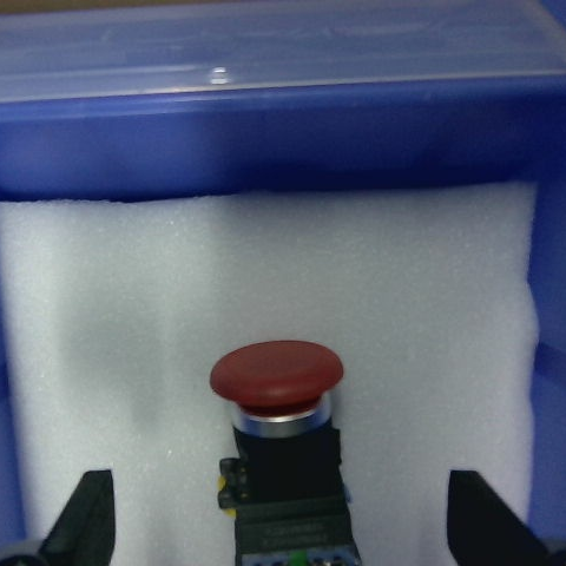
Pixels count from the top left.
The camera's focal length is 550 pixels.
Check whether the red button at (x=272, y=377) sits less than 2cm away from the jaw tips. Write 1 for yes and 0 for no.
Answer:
0
